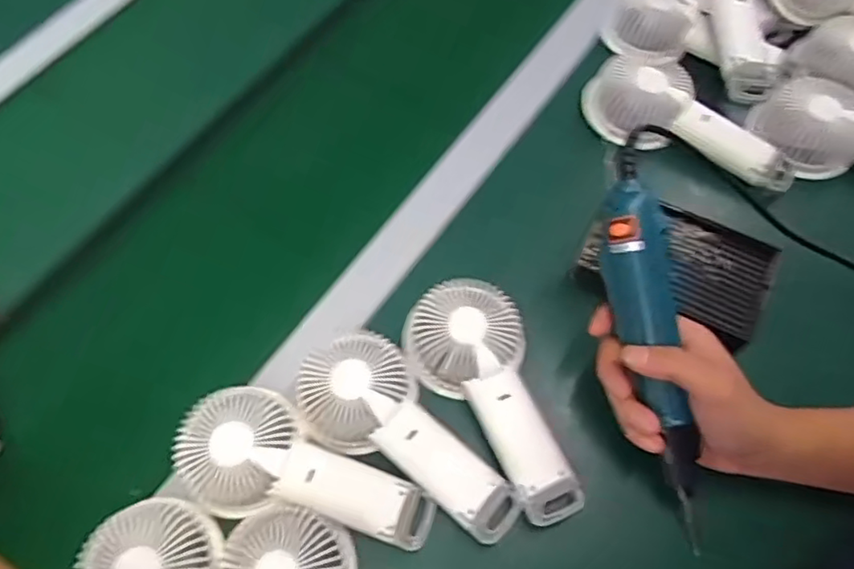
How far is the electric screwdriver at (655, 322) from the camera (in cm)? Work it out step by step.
Edge pixels: (647, 126), (692, 549)
Real size across the view ≈ 28.2 cm
Size in pixels = √((692 - 647)² + (549 - 126)²) = 425 px
Focal length ≈ 610 px
Depth = focal length · real size / size in pixels = 610 · 28.2 / 425 = 40.5 cm
